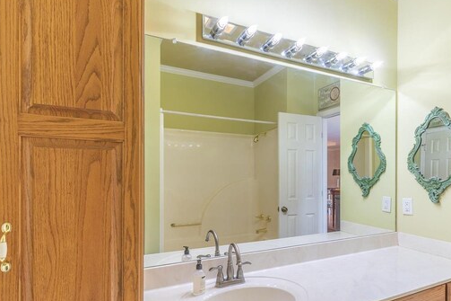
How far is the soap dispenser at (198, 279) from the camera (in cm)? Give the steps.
Edge pixels: (199, 258), (198, 295)
Actual size ≈ 15.7 cm
Size in the image = sqrt((199 - 198)^2 + (295 - 258)^2) = 37 px
Focal length ≈ 280 px
Distance from the camera = focal length * actual size / size in the image = 280 * 15.7 / 37 = 118.8 cm
